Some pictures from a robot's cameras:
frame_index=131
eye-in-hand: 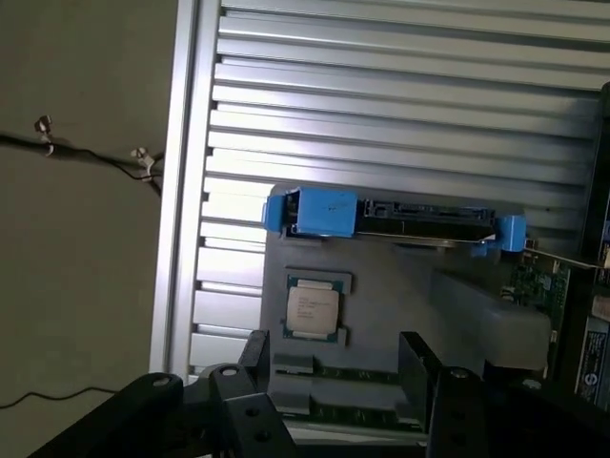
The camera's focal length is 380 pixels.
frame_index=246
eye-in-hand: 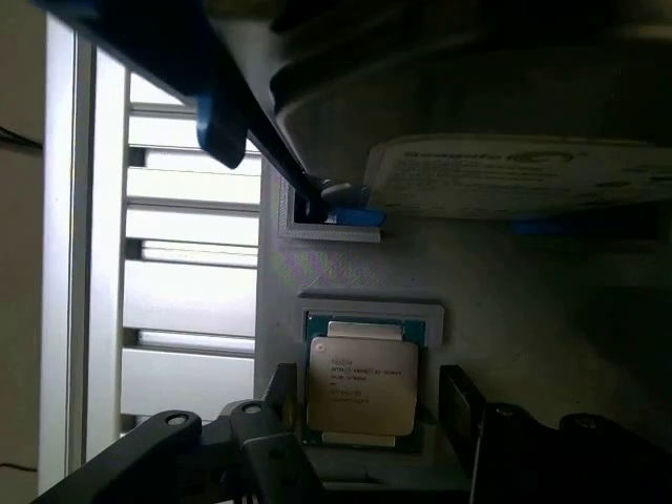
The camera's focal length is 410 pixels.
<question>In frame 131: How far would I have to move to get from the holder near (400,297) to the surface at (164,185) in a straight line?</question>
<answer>21.9 centimetres.</answer>
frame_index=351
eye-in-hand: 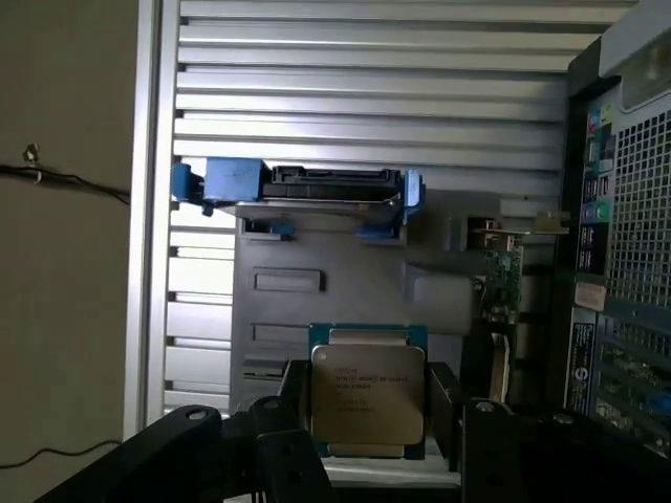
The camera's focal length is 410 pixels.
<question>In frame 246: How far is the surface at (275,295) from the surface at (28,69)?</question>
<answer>22.5 centimetres.</answer>
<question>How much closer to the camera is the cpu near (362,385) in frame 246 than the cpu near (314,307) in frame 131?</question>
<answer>15.1 centimetres.</answer>
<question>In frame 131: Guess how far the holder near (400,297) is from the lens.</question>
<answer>31.6 centimetres.</answer>
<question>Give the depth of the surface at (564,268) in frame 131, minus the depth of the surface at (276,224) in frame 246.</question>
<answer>7.0 centimetres.</answer>
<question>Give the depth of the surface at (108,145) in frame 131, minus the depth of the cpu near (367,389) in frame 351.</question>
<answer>97.8 centimetres.</answer>
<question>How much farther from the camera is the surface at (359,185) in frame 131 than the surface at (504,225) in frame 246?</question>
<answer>15.9 centimetres.</answer>
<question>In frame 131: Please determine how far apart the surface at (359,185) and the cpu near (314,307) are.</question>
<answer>11.0 centimetres.</answer>
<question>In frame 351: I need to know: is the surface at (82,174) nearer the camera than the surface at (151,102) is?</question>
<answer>No.</answer>
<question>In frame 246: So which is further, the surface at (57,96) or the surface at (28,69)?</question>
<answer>The surface at (28,69).</answer>
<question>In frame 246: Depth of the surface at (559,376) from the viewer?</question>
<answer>16.7 centimetres.</answer>
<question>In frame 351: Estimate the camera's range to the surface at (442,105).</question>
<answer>33.5 centimetres.</answer>
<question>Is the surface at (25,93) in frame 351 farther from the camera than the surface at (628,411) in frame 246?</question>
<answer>Yes.</answer>
